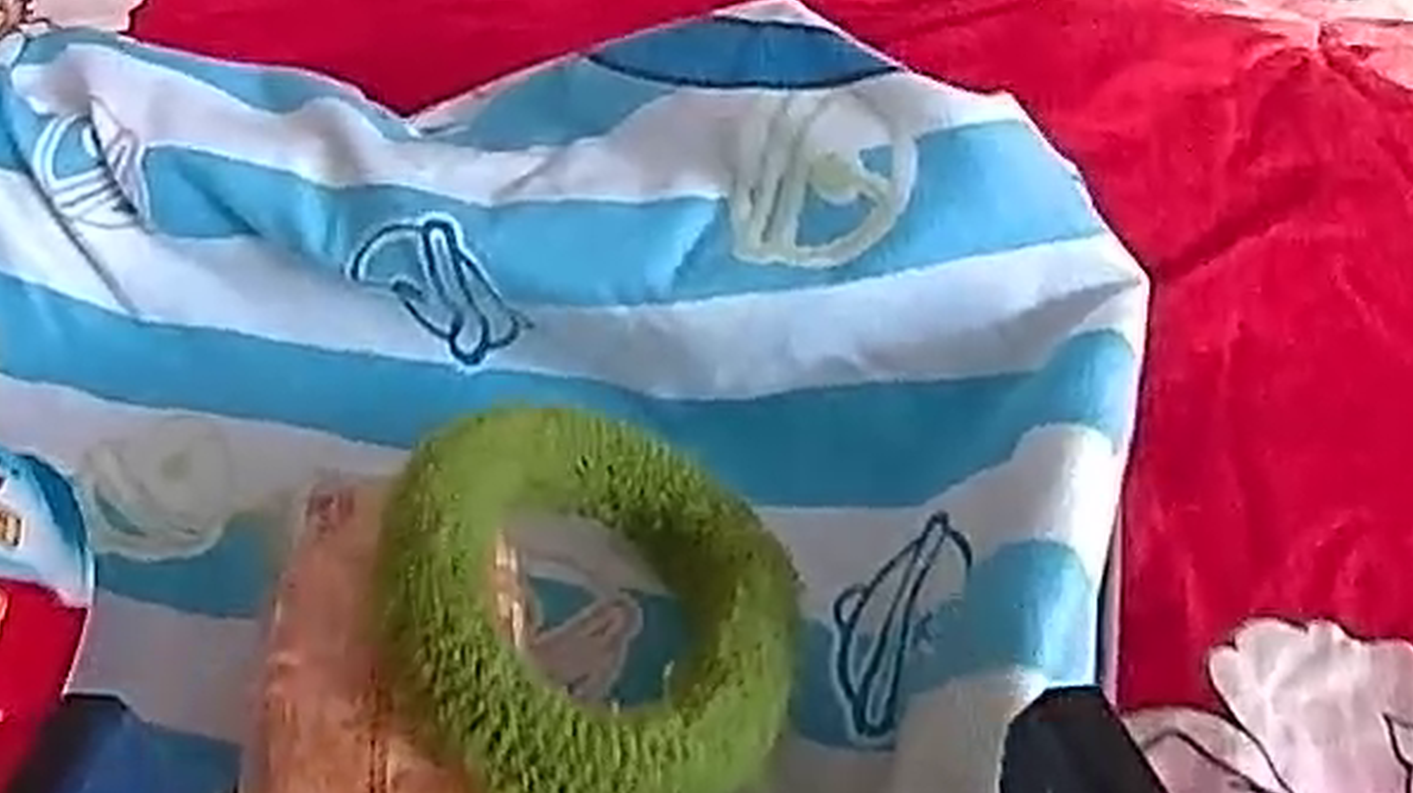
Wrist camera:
<question>Grasp planning: width of the green scrunchie? I need it in cm.</question>
<answer>~6.8 centimetres.</answer>
<question>Give me the range from the camera to the green scrunchie. I need it in cm.</question>
<answer>~17.9 centimetres.</answer>
